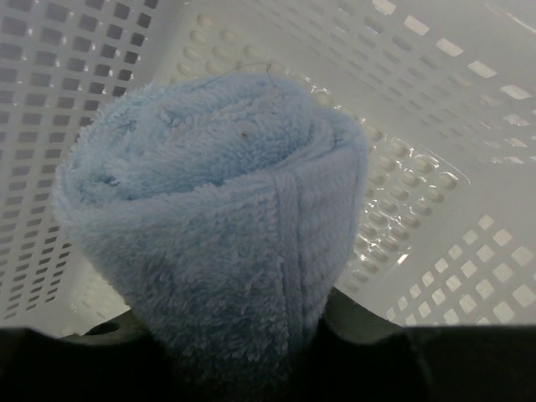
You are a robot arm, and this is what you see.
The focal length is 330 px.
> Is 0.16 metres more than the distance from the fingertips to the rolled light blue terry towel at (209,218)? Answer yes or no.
yes
